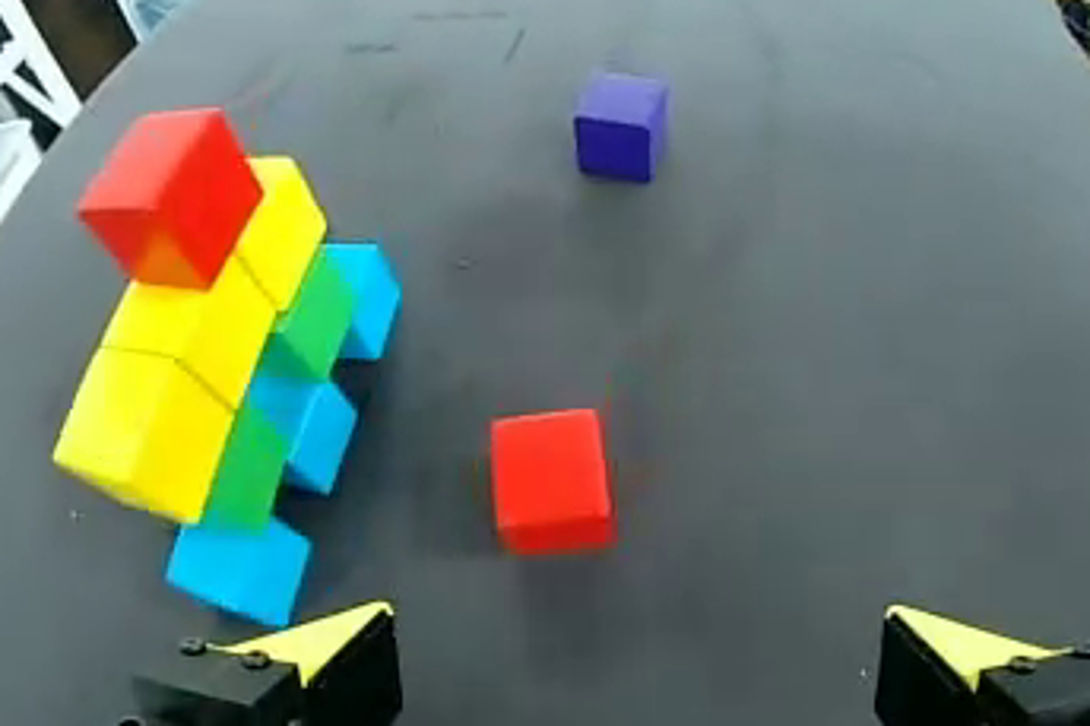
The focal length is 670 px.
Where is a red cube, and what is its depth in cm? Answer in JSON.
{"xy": [552, 486], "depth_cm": 17.0}
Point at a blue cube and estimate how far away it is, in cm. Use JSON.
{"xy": [242, 572], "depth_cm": 15.7}
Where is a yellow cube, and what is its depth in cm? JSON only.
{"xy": [144, 429], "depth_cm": 11.4}
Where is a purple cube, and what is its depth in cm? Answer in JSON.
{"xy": [622, 112], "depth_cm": 24.1}
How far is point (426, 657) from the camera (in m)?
0.175
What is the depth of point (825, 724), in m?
0.164
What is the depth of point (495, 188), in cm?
26.4
